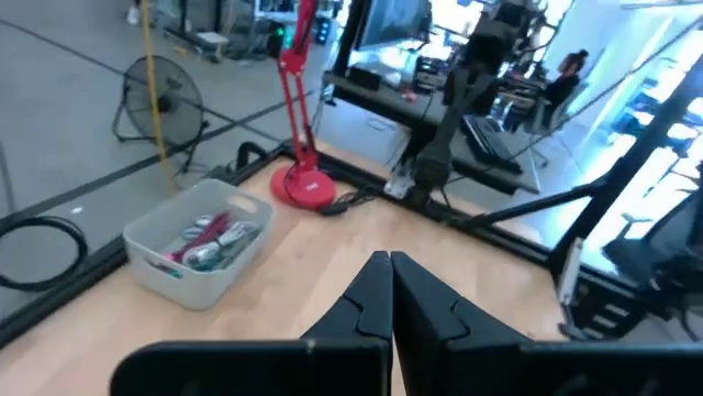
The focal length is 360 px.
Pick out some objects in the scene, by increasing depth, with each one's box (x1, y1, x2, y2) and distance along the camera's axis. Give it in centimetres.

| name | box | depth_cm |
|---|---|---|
| gray plastic bin | [123, 179, 274, 310] | 50.1 |
| red desk lamp | [270, 0, 335, 211] | 78.8 |
| black office chair | [603, 189, 703, 341] | 82.2 |
| bundled cable | [319, 187, 376, 217] | 86.3 |
| black coiled cable | [0, 216, 88, 292] | 132.2 |
| black floor fan | [112, 56, 209, 173] | 219.4 |

